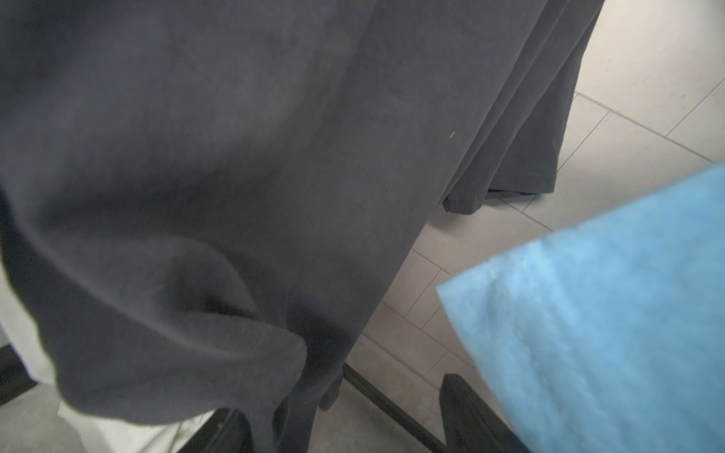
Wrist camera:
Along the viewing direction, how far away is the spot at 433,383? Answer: 19.3 in
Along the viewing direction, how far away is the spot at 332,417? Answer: 14.5 in
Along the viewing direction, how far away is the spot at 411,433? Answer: 15.1 in
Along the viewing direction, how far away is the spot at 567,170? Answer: 12.4 in
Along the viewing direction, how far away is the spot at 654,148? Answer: 11.2 in
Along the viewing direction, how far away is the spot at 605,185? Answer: 12.2 in
